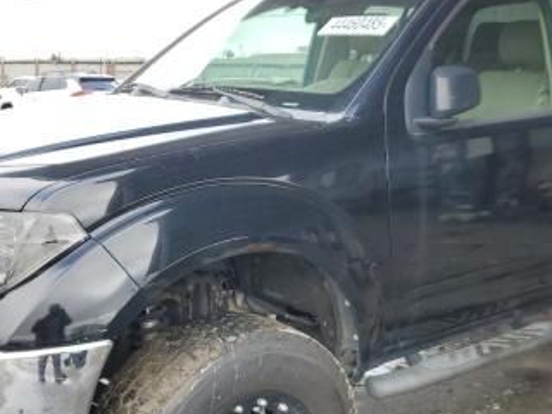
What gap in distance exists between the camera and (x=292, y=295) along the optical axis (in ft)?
9.30

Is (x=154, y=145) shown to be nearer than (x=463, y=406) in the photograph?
Yes

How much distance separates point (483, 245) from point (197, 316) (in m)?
1.11

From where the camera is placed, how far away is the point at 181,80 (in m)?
3.53

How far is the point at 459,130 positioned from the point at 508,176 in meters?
0.30

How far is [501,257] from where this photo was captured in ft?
10.4

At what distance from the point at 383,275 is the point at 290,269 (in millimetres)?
315

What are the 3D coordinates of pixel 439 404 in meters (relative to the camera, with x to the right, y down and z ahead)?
(0.83, 1.00, 4.26)

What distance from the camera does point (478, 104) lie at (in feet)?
9.63

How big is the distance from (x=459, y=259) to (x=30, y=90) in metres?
19.6

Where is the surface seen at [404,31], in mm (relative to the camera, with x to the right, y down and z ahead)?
(442, -599, 2955)

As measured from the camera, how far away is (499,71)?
3.45 metres

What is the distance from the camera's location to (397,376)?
2.93 meters

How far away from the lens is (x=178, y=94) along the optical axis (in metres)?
3.33

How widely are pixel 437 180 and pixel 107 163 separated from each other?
3.78ft

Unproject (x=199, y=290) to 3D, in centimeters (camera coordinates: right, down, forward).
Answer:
(-24, 26, 267)

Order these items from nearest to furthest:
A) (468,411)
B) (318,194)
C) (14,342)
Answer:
(14,342)
(318,194)
(468,411)

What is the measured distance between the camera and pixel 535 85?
3.43 metres

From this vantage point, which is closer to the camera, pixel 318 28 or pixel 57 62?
pixel 318 28

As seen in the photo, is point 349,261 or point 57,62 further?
point 57,62

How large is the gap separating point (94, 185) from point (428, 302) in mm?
1326

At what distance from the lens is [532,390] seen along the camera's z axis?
14.7ft

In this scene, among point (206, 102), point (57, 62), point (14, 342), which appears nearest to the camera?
point (14, 342)
